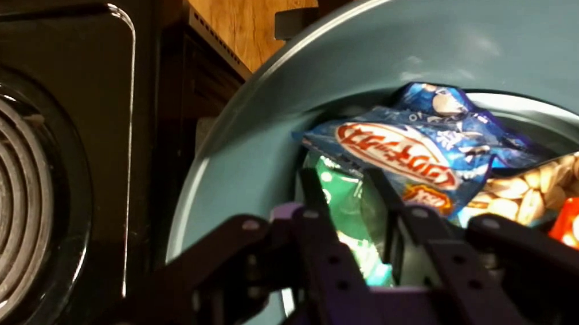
The distance from the camera to the nut-printed packet at pixel x=534, y=194 is 228 mm.
From the viewpoint of this photo, the point at x=172, y=102 is 307 mm away.
The camera is separated from the point at x=275, y=75 by 207 mm.
The distance from the point at x=172, y=102 to the point at x=101, y=91 is 49 mm.
distance from the nut-printed packet at pixel x=534, y=194 to the point at x=87, y=286 is roughly 279 mm
The real-world distance between the point at x=275, y=75 and the point at x=85, y=161 is approximately 162 mm.
Of the point at x=443, y=117 and the point at x=101, y=91, the lower depth value goes to the point at x=443, y=117.
